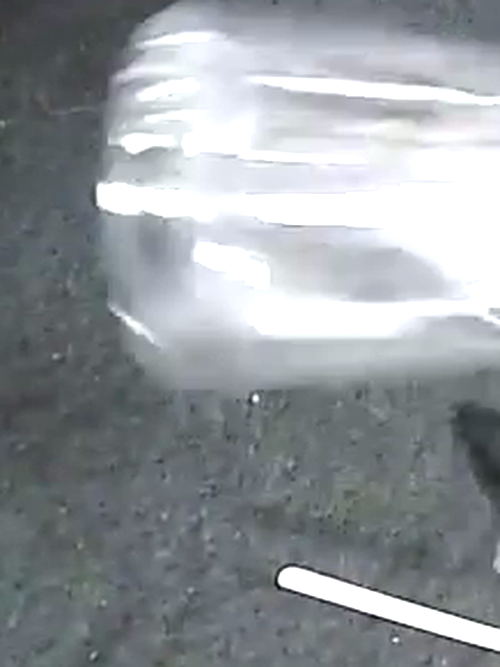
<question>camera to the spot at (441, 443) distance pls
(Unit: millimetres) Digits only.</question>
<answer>172</answer>
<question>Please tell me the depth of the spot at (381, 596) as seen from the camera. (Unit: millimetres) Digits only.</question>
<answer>174</answer>
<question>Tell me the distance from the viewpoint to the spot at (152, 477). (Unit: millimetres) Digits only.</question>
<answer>157</answer>
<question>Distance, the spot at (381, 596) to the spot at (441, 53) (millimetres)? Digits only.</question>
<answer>89</answer>
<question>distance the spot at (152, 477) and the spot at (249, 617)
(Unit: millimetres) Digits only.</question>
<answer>29</answer>
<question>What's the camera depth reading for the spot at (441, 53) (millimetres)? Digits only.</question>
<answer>158</answer>
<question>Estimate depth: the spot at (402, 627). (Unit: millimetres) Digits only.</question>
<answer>177</answer>
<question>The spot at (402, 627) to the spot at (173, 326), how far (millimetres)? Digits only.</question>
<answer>68</answer>
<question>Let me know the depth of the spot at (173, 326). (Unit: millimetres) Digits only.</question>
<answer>151</answer>
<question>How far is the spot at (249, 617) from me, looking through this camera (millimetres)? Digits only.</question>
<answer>167</answer>
